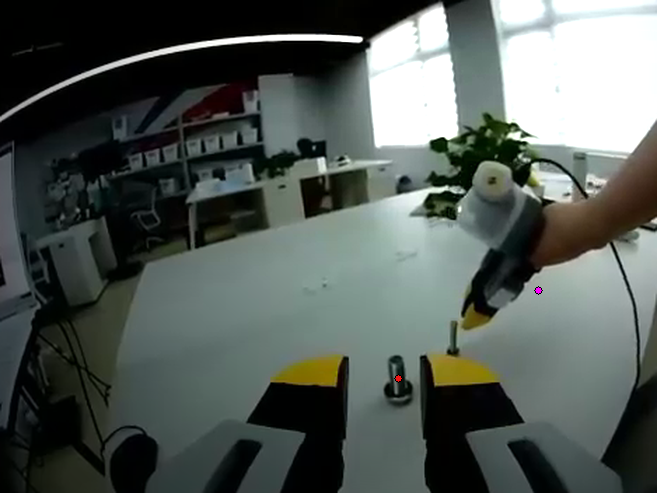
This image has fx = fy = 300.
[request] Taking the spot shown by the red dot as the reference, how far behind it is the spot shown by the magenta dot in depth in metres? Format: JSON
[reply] {"answer_m": 0.15}
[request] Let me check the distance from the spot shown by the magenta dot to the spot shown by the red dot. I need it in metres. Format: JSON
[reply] {"answer_m": 0.36}
